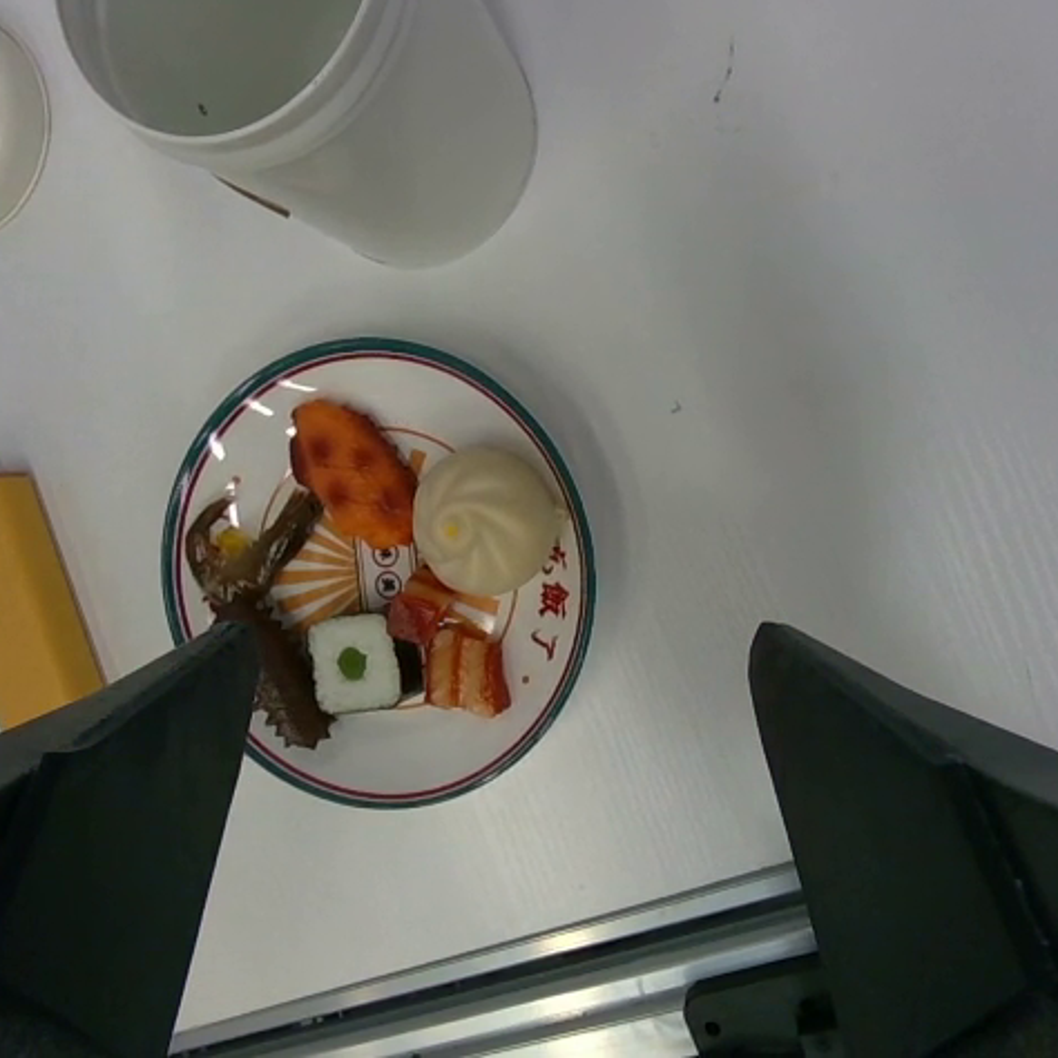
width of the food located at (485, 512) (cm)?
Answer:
5.6 cm
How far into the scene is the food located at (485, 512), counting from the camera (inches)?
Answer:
13.0 in
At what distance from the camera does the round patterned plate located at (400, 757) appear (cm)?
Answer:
38.0 cm
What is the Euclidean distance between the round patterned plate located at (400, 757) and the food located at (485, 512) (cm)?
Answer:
12.3 cm
